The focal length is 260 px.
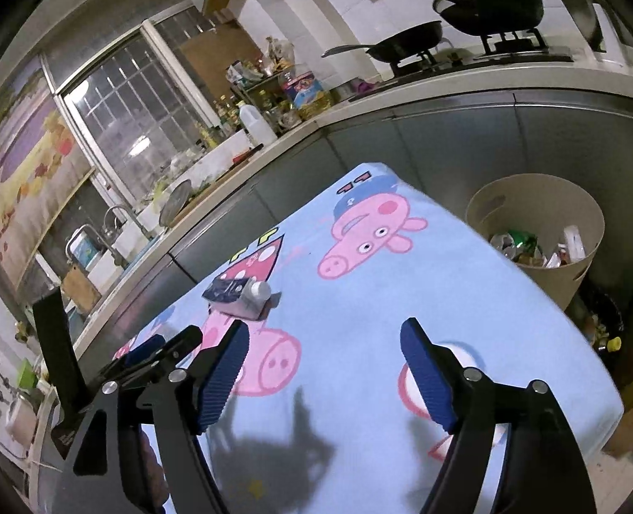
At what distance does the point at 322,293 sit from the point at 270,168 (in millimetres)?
711

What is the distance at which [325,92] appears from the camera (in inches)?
41.98

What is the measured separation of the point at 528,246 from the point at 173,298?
3.374 feet

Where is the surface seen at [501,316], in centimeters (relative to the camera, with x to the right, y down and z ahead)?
(16.0, 5.1, 17.5)

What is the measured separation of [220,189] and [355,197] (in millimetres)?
571

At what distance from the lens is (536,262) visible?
28.3 cm

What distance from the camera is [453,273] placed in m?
0.234

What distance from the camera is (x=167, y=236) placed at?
0.786 metres

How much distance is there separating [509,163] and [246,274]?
2.055 feet

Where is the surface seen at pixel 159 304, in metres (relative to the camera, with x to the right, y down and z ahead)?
(-0.588, 0.175, 0.815)

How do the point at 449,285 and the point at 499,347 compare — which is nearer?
the point at 499,347

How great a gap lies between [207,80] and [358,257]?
152.7 cm

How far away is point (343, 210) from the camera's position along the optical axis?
17.72 inches

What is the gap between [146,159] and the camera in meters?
1.235

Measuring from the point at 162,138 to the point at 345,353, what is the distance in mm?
1657

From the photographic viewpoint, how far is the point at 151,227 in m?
1.142

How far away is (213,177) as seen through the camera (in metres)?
1.190

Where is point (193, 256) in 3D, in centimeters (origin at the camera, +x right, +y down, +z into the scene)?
(-44.0, -0.2, 84.5)

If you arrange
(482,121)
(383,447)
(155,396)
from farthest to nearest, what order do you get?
1. (482,121)
2. (383,447)
3. (155,396)

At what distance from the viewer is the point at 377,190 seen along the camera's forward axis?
429mm

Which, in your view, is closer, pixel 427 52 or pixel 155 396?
pixel 155 396

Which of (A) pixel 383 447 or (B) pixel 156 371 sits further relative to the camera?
(A) pixel 383 447

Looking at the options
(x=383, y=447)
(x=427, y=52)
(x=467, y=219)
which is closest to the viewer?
(x=383, y=447)
